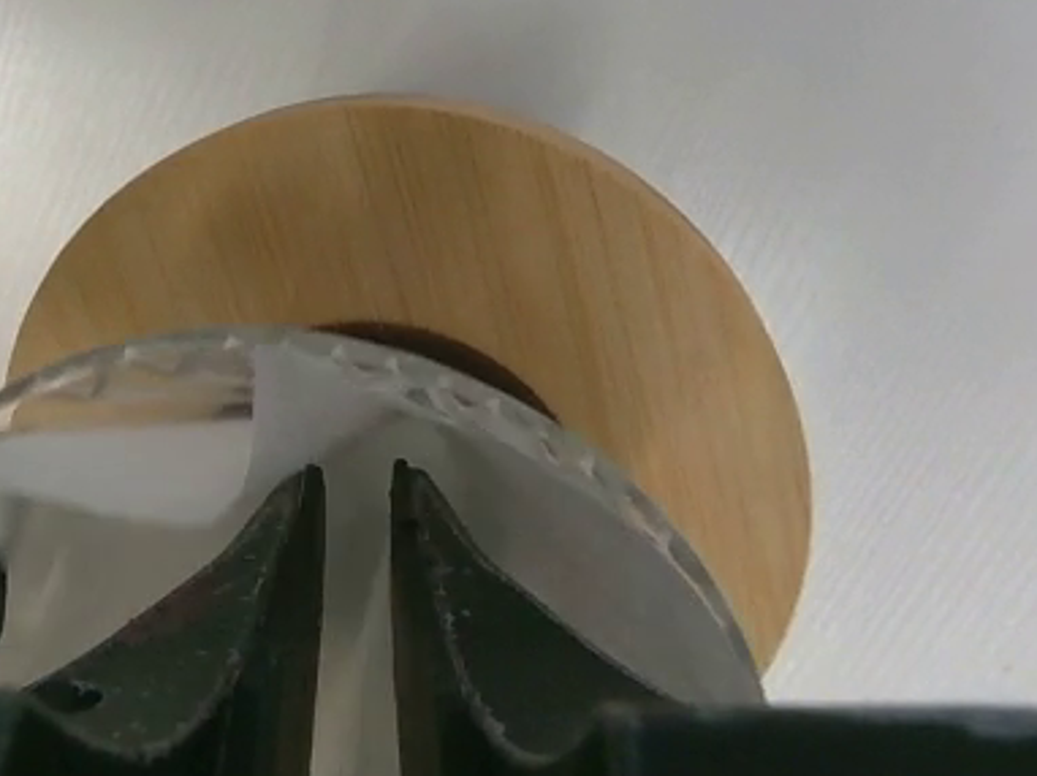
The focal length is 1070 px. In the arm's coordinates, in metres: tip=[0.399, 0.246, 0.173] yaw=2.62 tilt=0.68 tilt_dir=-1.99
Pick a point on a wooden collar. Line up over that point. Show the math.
Wooden collar: pixel (604, 332)
Going straight down, the gripper lands at: (358, 498)
Offset right in the image ≈ 0.034 m
Offset up in the image ≈ 0.024 m
Image right, in the arm's axes = (cos(yaw), sin(yaw)) = (cos(2.62), sin(2.62)) = (-0.867, 0.498)
Image up, in the arm's axes = (-sin(yaw), cos(yaw)) = (-0.498, -0.867)
Move = offset right * image right + offset up * image up = 0.034 * (-0.867, 0.498) + 0.024 * (-0.498, -0.867) = (-0.041, -0.004) m
New position = tip + move = (0.399, 0.246) + (-0.041, -0.004) = (0.358, 0.242) m
Length of the move = sqrt((-0.041)^2 + (-0.004)^2) = 0.041 m
Lined up before the move (within 0.02 m)? 0.041 >= 0.02, so no
